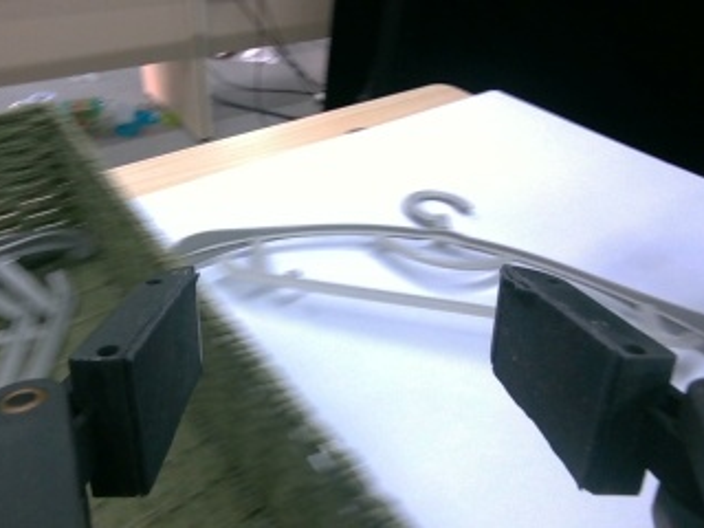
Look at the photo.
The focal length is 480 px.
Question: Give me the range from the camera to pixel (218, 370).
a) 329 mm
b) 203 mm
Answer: b) 203 mm

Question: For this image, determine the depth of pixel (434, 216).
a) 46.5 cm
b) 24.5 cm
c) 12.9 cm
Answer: a) 46.5 cm

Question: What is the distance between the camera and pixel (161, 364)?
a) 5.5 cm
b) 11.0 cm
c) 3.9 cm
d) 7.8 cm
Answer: d) 7.8 cm

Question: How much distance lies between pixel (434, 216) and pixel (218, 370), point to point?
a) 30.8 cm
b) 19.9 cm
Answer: a) 30.8 cm

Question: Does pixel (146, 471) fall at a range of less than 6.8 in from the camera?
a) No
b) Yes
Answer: b) Yes

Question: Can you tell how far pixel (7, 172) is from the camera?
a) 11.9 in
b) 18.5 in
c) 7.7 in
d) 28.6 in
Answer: a) 11.9 in

